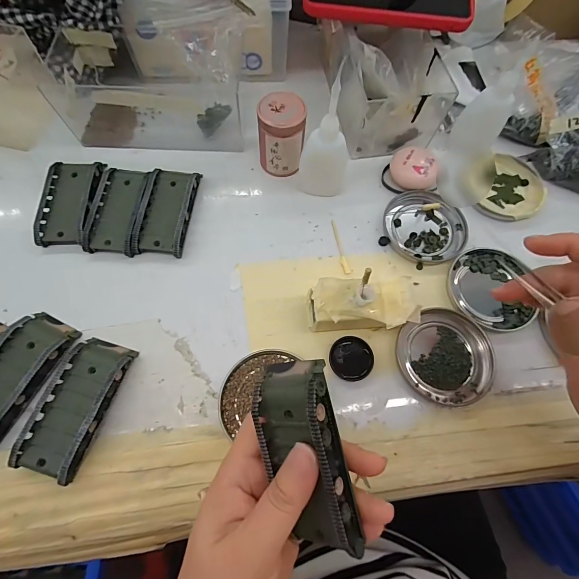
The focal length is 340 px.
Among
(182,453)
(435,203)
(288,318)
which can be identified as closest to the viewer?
(182,453)

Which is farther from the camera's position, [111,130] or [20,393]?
[111,130]

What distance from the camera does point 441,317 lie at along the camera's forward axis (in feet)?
0.96

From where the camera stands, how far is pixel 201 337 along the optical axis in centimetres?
28.7

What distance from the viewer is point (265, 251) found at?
1.046 ft

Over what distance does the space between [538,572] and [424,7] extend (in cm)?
104.3

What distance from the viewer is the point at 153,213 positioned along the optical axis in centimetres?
31.7

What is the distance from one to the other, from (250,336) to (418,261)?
0.17m

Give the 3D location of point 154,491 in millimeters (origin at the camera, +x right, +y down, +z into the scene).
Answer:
(-95, 143, 238)

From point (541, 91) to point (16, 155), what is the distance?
577 millimetres

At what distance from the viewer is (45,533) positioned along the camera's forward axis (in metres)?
0.23

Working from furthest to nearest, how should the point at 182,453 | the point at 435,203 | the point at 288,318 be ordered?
1. the point at 435,203
2. the point at 288,318
3. the point at 182,453

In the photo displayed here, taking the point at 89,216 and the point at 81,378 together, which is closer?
the point at 81,378

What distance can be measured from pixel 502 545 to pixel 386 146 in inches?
35.47

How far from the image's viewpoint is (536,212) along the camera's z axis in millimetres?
332

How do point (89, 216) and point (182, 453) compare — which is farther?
point (89, 216)

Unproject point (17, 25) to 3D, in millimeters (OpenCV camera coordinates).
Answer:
(-257, -250, 318)

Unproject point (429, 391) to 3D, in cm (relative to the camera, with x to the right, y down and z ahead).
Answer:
(11.3, 8.2, 27.1)

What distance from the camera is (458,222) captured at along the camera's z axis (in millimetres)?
333

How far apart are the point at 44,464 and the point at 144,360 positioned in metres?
0.09

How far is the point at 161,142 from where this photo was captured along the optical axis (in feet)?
1.19

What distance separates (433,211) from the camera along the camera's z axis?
0.34m

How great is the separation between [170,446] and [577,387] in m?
0.26
